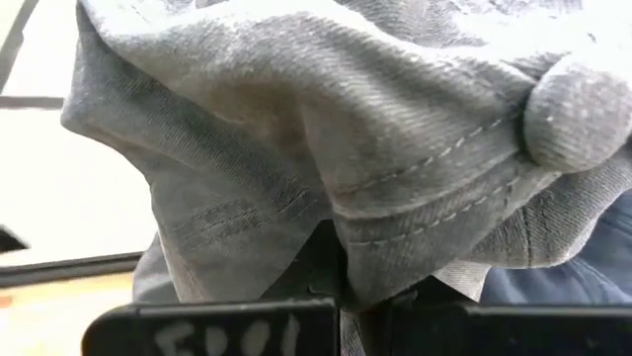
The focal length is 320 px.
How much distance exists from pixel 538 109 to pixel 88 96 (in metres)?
0.115

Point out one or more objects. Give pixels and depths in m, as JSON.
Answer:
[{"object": "top button", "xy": [582, 109], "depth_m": 0.058}]

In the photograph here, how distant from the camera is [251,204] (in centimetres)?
10.0

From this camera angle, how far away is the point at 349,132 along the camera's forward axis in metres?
0.067

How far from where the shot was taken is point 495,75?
63 mm

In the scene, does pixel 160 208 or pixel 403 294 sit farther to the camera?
pixel 160 208

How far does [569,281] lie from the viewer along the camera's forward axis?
0.638 feet

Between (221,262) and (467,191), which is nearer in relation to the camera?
(467,191)

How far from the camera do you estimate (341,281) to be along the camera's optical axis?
0.070m

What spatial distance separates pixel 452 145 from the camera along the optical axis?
0.210 feet

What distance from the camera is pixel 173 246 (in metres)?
0.107

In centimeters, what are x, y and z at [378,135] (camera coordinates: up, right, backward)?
(0.9, 1.2, -6.4)

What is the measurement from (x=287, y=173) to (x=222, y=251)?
1.35 inches

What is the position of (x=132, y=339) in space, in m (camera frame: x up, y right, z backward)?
(-0.018, -0.021, -0.036)

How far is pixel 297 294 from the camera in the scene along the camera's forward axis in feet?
0.202

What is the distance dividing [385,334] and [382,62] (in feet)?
0.183

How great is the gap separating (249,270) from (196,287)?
0.070ft
